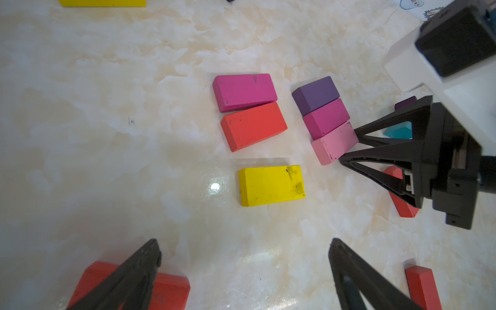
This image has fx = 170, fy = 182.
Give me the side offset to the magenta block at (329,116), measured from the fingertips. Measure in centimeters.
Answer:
About 9.8 centimeters right, I think.
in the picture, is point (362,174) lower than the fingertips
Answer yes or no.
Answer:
No.
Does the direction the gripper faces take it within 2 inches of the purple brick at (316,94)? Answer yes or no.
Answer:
No.
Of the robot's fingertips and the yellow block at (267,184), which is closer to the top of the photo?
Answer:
The yellow block at (267,184) is closer to the top edge than the robot's fingertips.
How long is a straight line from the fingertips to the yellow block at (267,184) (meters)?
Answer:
0.063 meters.
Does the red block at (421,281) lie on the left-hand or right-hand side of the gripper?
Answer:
Going by the photo, right.
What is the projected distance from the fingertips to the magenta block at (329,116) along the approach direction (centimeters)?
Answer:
The magenta block at (329,116) is 13.5 centimeters ahead.
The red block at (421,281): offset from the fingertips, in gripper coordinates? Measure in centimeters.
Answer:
You'd move 20.4 centimeters right, 12.9 centimeters down and 5.3 centimeters forward.
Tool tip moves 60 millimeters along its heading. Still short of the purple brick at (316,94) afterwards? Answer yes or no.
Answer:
Yes.
